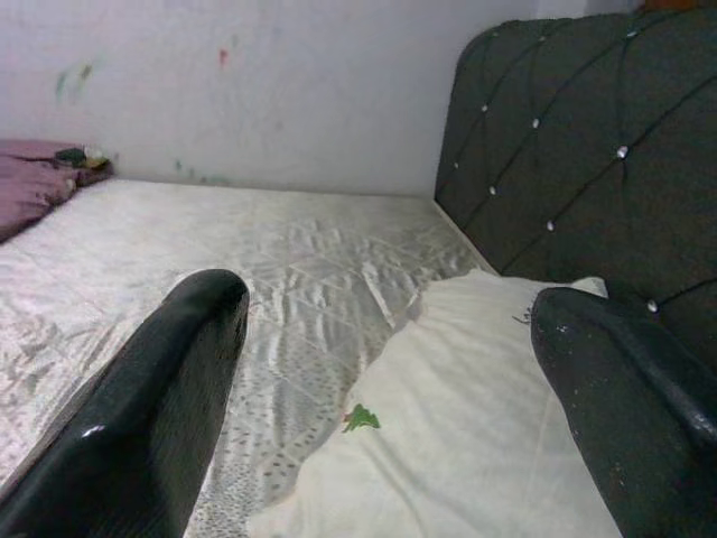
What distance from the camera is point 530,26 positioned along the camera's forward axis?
1098mm

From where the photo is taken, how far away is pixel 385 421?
1.492 feet

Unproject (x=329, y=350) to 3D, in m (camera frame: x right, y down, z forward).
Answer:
(-0.054, 0.135, 0.769)

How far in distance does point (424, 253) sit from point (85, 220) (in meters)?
0.841

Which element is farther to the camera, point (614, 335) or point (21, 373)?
point (21, 373)

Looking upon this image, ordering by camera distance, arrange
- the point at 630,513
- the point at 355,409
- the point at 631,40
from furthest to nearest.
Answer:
the point at 631,40
the point at 355,409
the point at 630,513

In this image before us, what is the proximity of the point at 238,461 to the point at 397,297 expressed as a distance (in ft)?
1.609

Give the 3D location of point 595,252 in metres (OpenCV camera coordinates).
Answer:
(0.397, -0.029, 0.775)

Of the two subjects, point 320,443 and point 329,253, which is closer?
point 320,443

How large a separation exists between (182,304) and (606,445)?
78mm

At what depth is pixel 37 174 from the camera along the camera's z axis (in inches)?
48.23

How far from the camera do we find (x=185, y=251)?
1.030 metres

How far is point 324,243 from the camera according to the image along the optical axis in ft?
3.762

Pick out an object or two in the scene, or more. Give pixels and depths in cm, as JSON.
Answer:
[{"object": "white pillow", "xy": [472, 437], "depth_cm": 41.6}]

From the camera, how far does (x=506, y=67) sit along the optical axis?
109.4 cm

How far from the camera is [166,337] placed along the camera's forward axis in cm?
7.2

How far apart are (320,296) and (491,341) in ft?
1.467

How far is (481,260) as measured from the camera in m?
1.156
